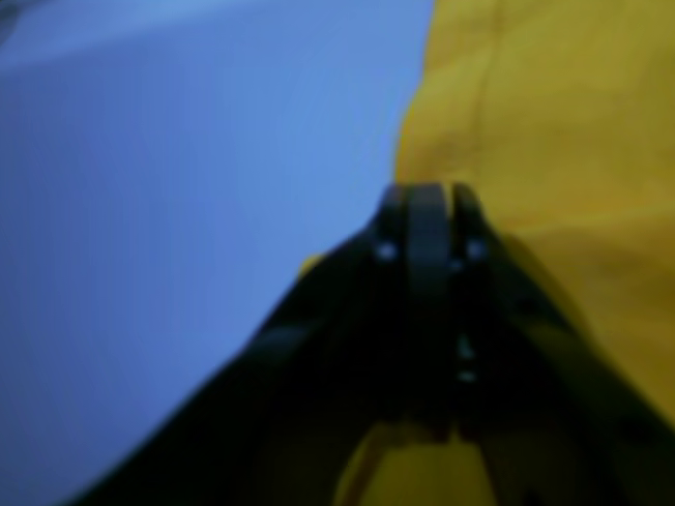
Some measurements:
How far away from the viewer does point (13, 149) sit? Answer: 0.309 meters or so.
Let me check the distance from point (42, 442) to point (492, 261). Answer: Best guess: 0.173 meters.
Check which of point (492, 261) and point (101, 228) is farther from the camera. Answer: Point (101, 228), by depth.
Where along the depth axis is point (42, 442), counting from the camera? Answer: About 0.201 meters from the camera.
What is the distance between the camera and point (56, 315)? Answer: Roughly 0.224 meters.
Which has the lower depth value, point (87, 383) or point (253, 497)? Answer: Point (253, 497) sits closer.
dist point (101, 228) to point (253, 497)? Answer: They're about 0.184 meters apart.
